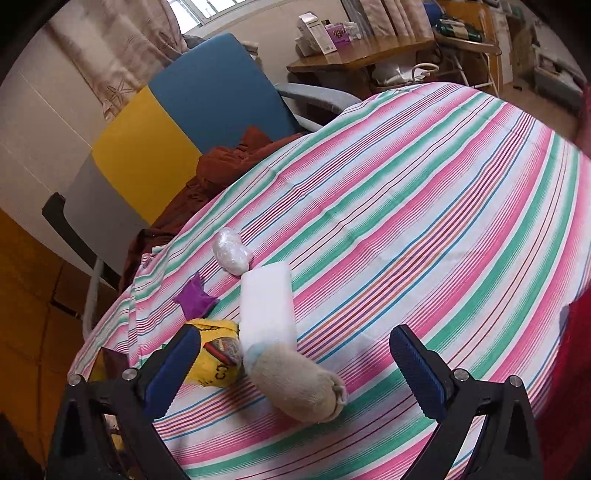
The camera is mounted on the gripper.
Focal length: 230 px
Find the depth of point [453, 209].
Approximately 18.9 cm

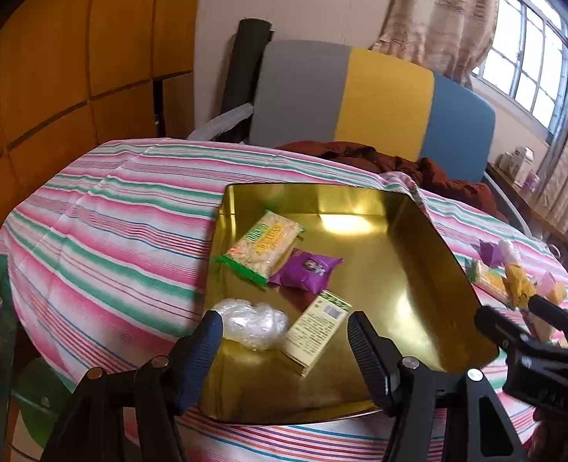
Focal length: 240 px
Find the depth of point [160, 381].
Approximately 5.9 cm

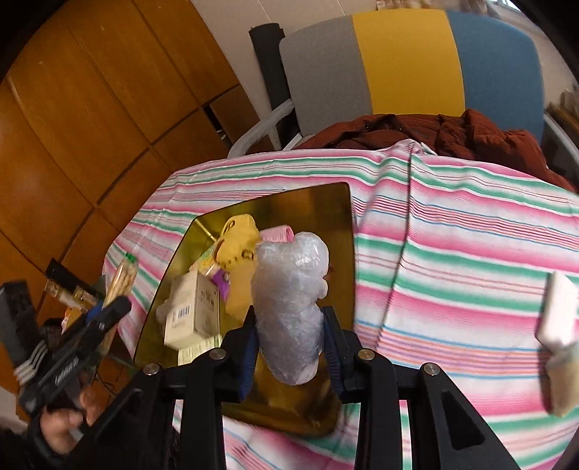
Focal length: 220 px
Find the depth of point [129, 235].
Approximately 64.0 cm

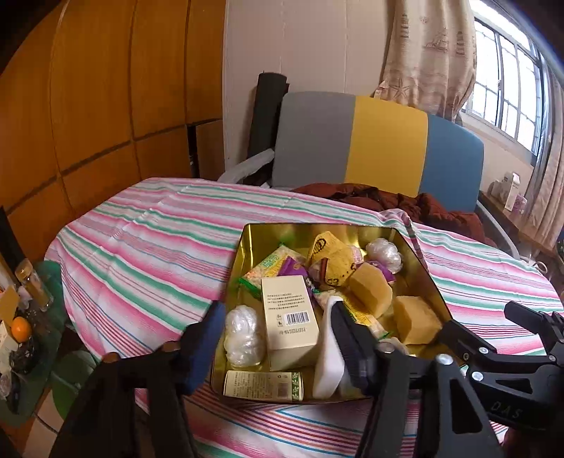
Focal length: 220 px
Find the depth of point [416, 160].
Approximately 80.1 cm

